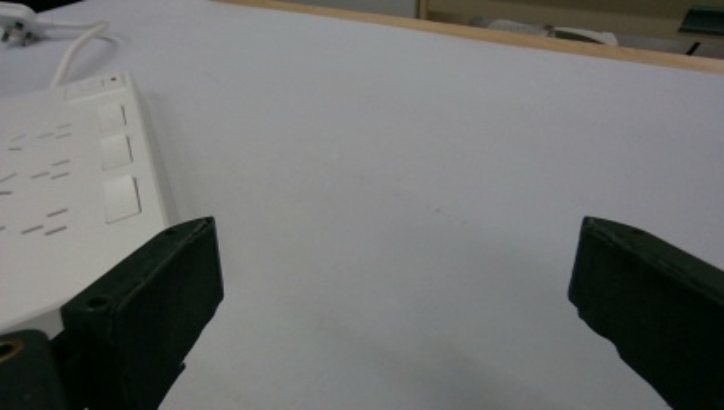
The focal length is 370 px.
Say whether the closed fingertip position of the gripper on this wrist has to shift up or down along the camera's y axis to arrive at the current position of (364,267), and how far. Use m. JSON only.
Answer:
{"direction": "down", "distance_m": 0.021}

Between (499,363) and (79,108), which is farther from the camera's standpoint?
(79,108)

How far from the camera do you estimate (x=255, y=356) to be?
0.14 meters

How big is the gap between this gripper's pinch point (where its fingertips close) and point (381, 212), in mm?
74

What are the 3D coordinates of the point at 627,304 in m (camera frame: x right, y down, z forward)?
(0.054, 0.020, 0.075)

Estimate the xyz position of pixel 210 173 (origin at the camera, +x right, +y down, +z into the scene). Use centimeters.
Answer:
(-8.9, -1.8, 21.9)

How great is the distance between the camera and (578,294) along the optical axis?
88 millimetres

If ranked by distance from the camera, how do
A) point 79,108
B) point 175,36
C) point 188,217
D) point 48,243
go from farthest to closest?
1. point 175,36
2. point 79,108
3. point 188,217
4. point 48,243

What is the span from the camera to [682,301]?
64 millimetres

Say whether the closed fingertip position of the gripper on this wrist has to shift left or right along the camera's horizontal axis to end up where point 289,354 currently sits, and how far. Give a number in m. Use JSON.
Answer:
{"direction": "left", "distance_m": 0.035}

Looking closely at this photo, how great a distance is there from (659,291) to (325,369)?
0.333ft

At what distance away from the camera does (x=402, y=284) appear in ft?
0.51

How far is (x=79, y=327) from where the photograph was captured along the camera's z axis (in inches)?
2.22

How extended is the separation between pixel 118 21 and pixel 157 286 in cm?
53.5

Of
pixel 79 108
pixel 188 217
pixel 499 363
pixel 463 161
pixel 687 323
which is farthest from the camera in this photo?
pixel 79 108

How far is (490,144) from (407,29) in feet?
0.70

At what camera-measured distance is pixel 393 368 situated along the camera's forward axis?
130 mm

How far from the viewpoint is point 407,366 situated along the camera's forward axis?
0.426ft

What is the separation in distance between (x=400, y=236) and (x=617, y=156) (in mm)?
140

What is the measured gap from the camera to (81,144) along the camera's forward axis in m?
0.20

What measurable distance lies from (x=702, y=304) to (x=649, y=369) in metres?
0.02

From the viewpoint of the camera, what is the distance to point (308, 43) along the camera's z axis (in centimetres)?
36.7

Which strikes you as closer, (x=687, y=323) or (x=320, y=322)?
(x=687, y=323)

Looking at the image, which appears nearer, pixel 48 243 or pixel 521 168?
pixel 48 243

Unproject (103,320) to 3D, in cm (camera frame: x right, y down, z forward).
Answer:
(-4.0, 1.8, 5.6)

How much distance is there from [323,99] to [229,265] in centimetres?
15.7

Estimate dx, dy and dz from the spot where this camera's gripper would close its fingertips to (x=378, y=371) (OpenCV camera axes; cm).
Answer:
(-0.3, 5.2, 1.7)
